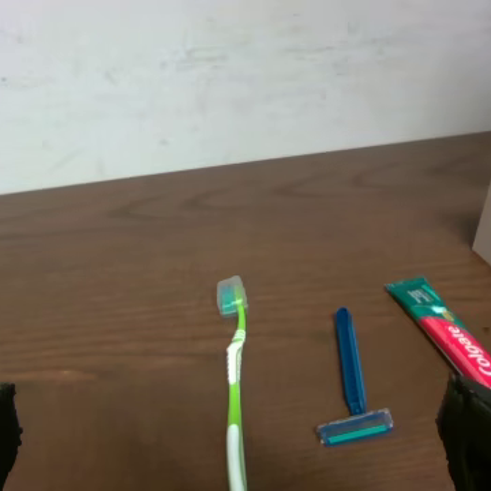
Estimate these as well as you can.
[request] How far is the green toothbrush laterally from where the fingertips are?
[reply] Right 10 mm.
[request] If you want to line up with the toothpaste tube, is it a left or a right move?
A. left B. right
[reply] B.
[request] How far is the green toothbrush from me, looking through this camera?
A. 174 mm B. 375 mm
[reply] B.
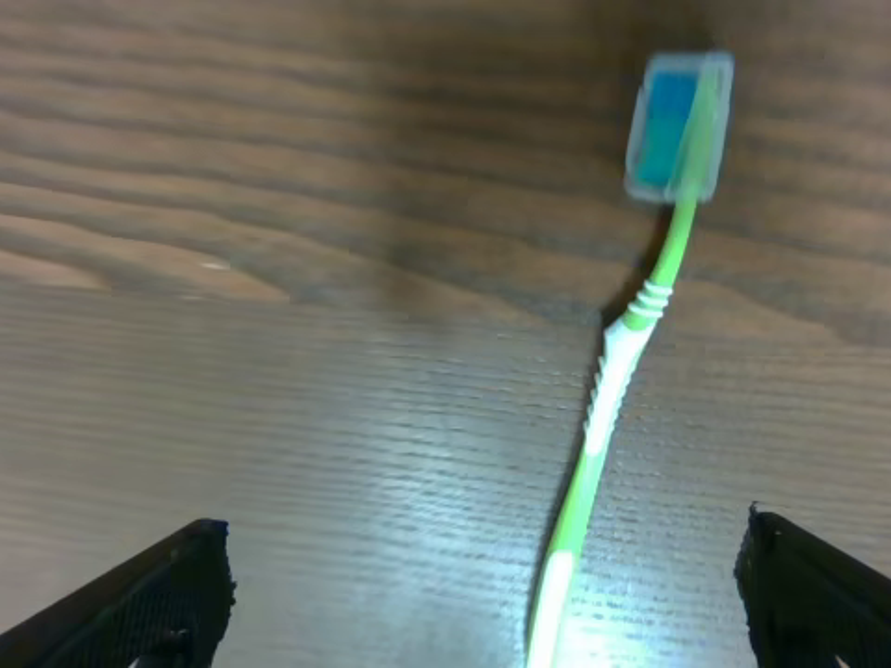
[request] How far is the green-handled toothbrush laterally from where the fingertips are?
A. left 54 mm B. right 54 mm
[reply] B.
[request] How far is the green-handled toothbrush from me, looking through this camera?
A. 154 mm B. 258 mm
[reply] A.
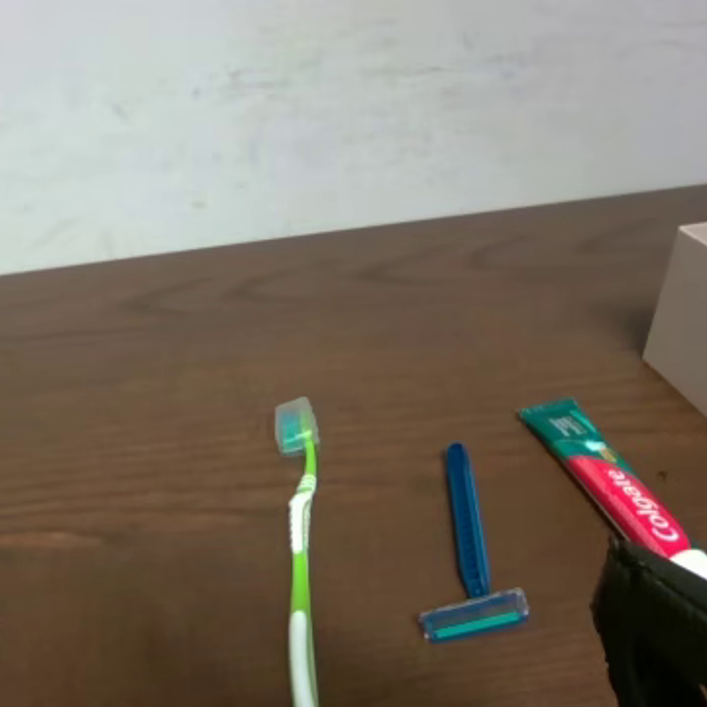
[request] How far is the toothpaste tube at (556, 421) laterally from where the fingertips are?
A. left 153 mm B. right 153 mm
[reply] B.
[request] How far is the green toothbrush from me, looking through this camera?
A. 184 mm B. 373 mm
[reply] B.
